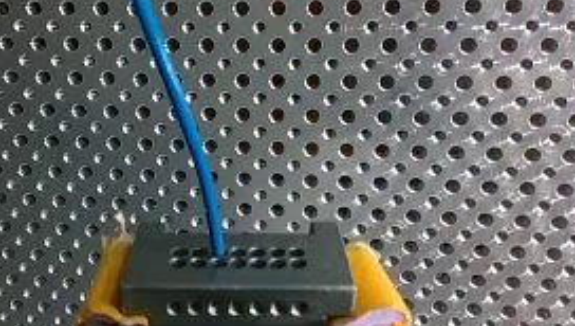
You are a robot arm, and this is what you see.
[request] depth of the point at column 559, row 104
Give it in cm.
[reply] 36 cm
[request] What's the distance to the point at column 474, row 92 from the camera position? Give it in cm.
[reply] 36 cm
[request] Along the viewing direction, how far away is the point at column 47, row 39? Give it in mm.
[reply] 362 mm
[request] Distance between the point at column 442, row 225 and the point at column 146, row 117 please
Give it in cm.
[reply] 19 cm
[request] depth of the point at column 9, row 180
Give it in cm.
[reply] 40 cm
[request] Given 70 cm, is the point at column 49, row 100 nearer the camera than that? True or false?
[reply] true
